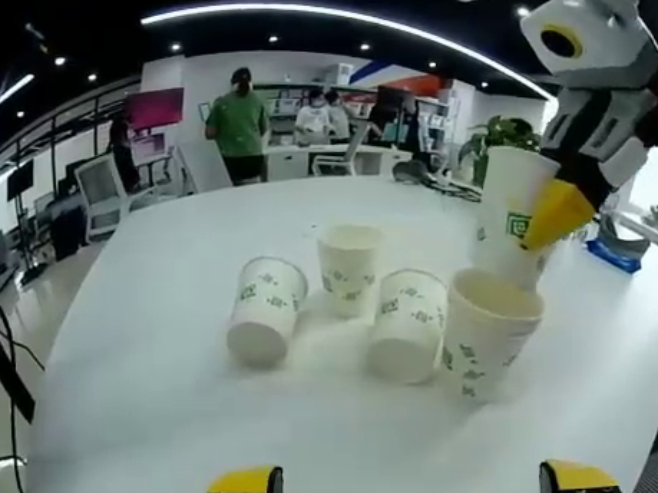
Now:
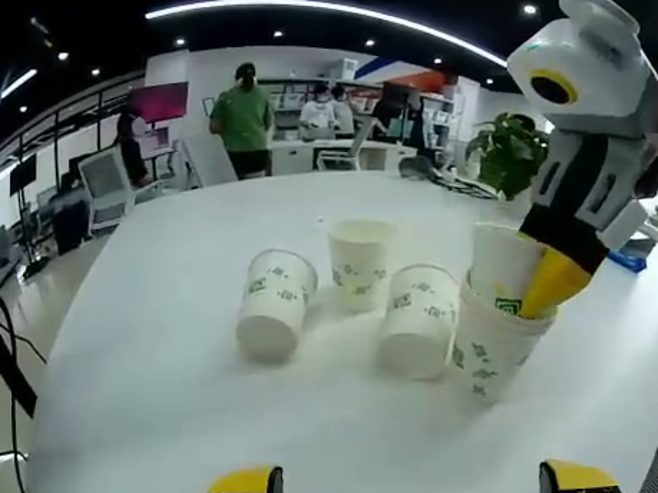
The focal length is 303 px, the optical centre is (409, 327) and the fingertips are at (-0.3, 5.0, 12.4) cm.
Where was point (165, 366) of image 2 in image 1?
[160, 372]
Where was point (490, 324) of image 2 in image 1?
[478, 325]
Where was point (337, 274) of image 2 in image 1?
[327, 280]
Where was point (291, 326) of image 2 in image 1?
[281, 332]
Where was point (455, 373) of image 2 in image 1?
[444, 375]
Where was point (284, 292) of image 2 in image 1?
[274, 299]
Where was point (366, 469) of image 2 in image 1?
[356, 471]
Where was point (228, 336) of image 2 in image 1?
[220, 342]
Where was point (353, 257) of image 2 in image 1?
[343, 263]
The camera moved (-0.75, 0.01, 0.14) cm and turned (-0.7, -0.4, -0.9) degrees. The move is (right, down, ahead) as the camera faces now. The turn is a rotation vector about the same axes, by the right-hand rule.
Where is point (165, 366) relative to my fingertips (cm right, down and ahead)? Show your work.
In image 1: (160, 372)
Lens distortion: too large to triangulate
Depth by eye: about 21.0 cm
Right of the camera: about -22.6 cm
Down from the camera: about 3.6 cm
Offset = (right, down, depth) - fingertips = (-22.6, 3.6, 21.0) - (-0.3, 5.0, 12.4) = (-22.3, -1.4, 8.6) cm
Would the fingertips close on that exact spot? no
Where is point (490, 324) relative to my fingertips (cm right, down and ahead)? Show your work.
In image 1: (478, 325)
Lens distortion: too large to triangulate
Depth by eye: about 19.5 cm
Right of the camera: about 5.4 cm
Down from the camera: about -0.2 cm
Offset = (right, down, depth) - fingertips = (5.4, -0.2, 19.5) - (-0.3, 5.0, 12.4) = (5.7, -5.2, 7.1) cm
Would the fingertips close on that exact spot? no
